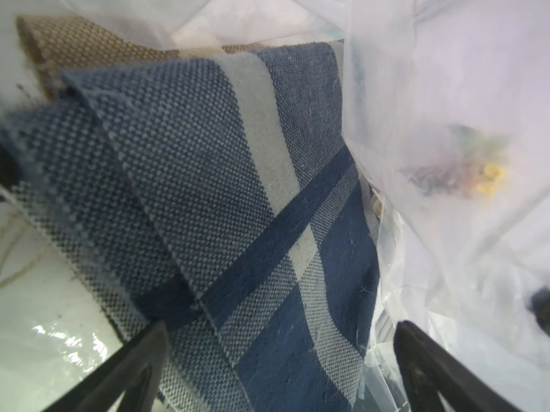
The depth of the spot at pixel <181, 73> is 3.7 in.
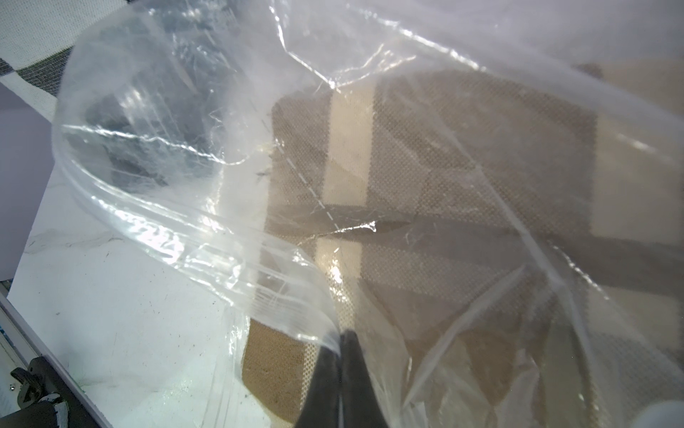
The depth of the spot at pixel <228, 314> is 10.9 in.
